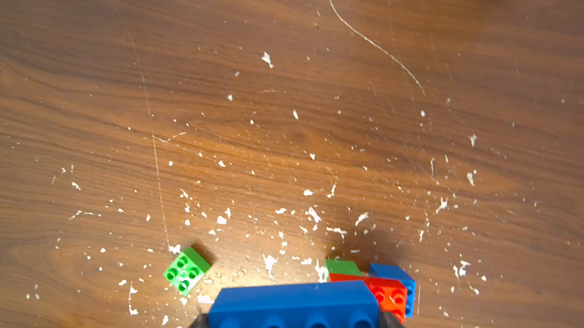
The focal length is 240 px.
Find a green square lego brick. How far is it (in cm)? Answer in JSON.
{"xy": [188, 268], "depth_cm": 24.1}
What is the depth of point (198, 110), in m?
0.25
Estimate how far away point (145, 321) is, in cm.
26.7
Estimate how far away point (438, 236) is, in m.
0.25
